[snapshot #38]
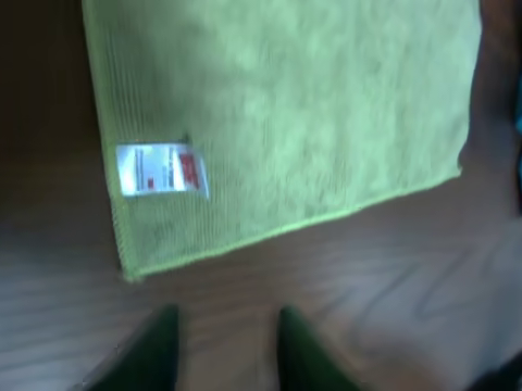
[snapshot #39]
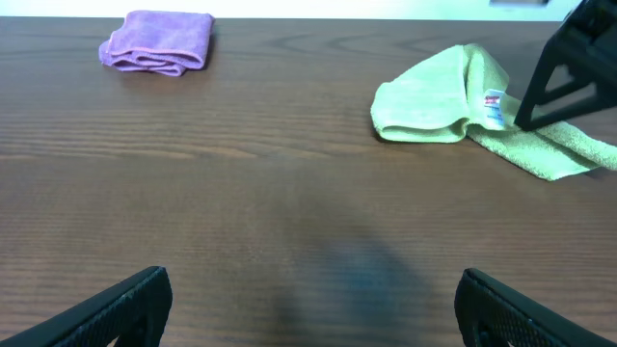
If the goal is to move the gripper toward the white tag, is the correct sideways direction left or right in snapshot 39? Right.
